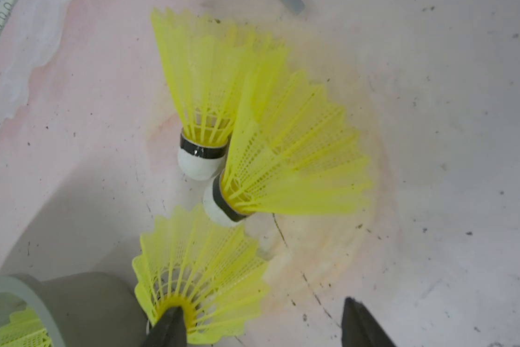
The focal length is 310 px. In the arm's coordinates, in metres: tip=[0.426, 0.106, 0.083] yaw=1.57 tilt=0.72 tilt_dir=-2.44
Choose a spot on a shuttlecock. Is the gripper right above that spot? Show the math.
Shuttlecock: at (201, 83)
Where the gripper would land: (327, 264)
Gap right in the image ≈ -0.039 m
Gap up in the image ≈ 0.077 m
Image right, in the arm's axes = (cos(yaw), sin(yaw)) = (cos(1.57), sin(1.57)) = (0.001, 1.000)
Image up, in the arm's axes = (-sin(yaw), cos(yaw)) = (-1.000, 0.001)
Move = gap right * image right + gap up * image up = -0.039 * (0.001, 1.000) + 0.077 * (-1.000, 0.001) = (-0.077, -0.039) m
Target = tip + move = (0.426, 0.106) + (-0.077, -0.039) = (0.349, 0.067) m
Distance to move = sqrt((-0.077)^2 + (-0.039)^2) = 0.086 m
Lined up (within 0.02 m)? 0.086 >= 0.02, so no
